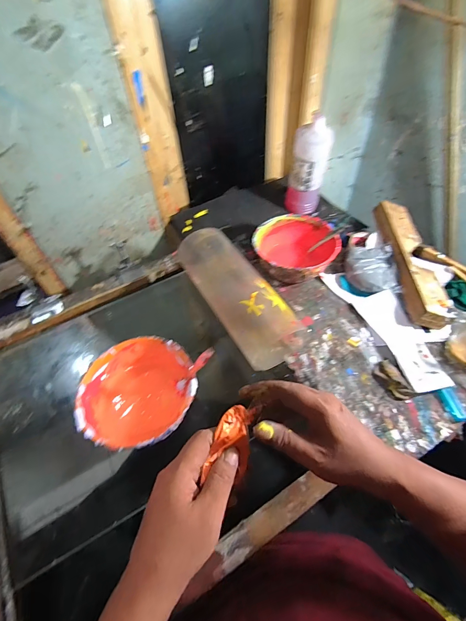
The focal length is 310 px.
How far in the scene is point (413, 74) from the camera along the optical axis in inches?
31.41

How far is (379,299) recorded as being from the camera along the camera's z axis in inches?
24.53

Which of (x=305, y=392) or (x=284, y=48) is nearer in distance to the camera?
(x=305, y=392)

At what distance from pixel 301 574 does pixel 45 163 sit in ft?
2.594

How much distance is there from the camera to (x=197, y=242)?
27.16 inches

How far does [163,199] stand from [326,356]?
0.551 metres

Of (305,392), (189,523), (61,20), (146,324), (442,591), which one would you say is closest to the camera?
(189,523)

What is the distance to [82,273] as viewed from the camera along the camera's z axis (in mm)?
816

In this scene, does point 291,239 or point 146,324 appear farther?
point 146,324

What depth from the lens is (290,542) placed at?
455mm

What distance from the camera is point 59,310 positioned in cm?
69.3

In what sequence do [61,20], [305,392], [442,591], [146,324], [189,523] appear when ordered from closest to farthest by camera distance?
[189,523] → [305,392] → [61,20] → [442,591] → [146,324]

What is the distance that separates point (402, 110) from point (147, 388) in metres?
0.980

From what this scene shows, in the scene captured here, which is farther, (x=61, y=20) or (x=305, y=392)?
(x=61, y=20)

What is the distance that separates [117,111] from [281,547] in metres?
0.807

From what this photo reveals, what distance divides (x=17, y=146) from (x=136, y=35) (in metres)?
0.293

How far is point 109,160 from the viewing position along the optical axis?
66.8cm

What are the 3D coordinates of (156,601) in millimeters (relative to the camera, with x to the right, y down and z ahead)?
(-62, 236, 254)

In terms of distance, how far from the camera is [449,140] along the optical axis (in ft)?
2.483

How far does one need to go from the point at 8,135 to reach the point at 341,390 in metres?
0.737

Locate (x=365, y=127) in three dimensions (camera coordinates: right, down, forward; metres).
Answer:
(0.407, -0.561, 0.960)

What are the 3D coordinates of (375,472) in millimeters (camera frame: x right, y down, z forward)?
(139, 158, 306)

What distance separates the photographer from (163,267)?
2.503ft
